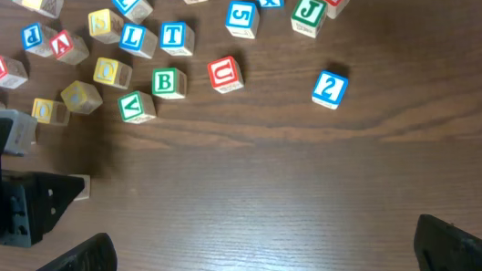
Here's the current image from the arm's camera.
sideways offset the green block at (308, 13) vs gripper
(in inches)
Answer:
Roughly 2.2 in to the right.
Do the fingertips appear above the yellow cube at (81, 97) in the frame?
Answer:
No.
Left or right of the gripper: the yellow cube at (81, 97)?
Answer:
My answer: left.
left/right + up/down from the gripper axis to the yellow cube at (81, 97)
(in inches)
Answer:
Move the gripper 8.5 in to the left and 1.3 in down.
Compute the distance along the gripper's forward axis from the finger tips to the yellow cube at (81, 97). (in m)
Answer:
0.281 m in the pointing direction.
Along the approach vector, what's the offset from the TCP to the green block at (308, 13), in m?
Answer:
I'd say 0.271 m.
